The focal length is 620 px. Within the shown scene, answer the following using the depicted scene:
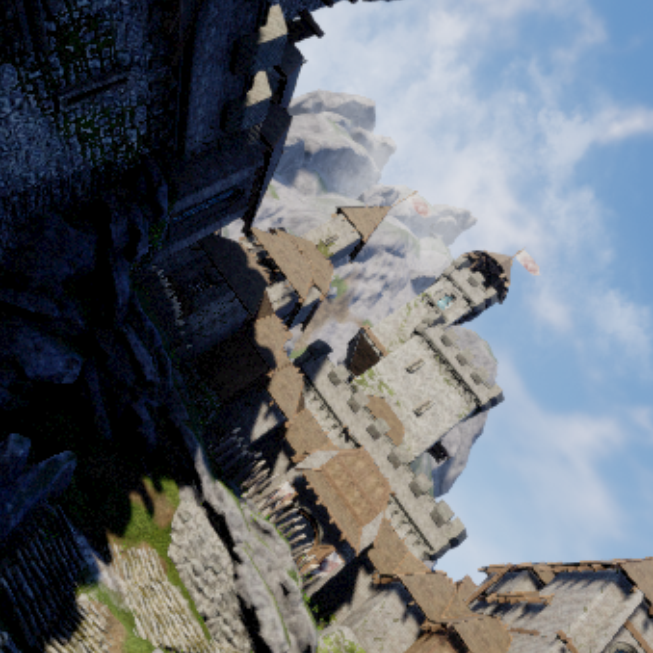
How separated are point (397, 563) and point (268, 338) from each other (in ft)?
57.9

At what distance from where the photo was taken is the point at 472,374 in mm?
68175

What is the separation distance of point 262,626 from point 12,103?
79.1 feet

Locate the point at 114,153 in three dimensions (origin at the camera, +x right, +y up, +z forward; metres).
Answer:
(-7.28, 5.98, 20.19)

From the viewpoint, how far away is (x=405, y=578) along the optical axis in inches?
1554

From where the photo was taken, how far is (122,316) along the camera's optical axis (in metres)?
25.3

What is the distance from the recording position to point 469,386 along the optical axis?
223 feet

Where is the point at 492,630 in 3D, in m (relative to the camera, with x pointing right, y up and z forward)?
(9.36, -17.22, 38.04)

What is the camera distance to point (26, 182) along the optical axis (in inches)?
729

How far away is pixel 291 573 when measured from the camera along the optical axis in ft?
102

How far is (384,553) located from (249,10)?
35.9 meters

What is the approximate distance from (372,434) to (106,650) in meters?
39.0

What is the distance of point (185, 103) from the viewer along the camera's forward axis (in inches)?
774

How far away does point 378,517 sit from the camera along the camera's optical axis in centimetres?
4063

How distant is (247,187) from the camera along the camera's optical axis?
29.2 meters

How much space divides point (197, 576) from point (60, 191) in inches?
718

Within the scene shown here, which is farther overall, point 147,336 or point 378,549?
point 378,549

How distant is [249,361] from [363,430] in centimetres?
2205

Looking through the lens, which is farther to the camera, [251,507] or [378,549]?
[378,549]

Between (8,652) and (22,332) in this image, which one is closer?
(8,652)

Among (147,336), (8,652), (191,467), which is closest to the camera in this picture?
(8,652)

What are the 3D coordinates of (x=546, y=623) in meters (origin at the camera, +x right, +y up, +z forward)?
(12.32, -16.58, 37.73)

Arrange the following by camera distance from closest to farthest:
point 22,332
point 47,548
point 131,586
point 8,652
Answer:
point 8,652 → point 47,548 → point 22,332 → point 131,586
